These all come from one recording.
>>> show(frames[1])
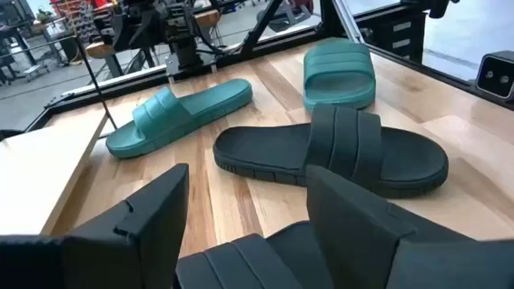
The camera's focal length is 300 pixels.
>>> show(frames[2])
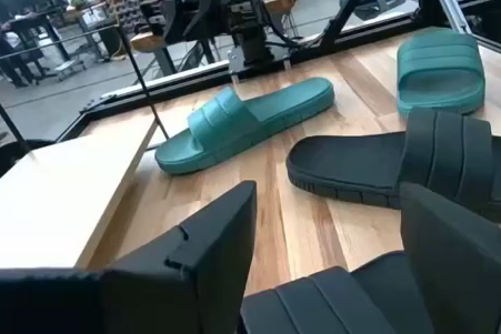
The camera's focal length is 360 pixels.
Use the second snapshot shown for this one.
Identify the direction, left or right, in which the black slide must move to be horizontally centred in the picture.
left

